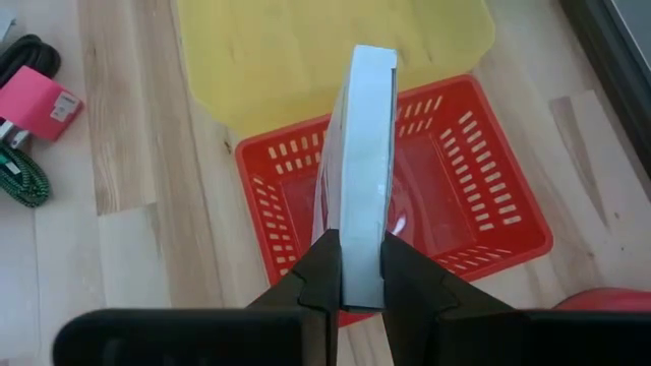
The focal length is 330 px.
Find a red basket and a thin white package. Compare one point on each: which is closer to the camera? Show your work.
Red basket: at (478, 220), depth ≈ 22.5 cm
Thin white package: at (363, 174), depth ≈ 9.9 cm
Compare the depths: 9.9 < 22.5
Answer: thin white package
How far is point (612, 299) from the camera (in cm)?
20.8
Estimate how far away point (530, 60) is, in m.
0.271
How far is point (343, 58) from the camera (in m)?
0.270
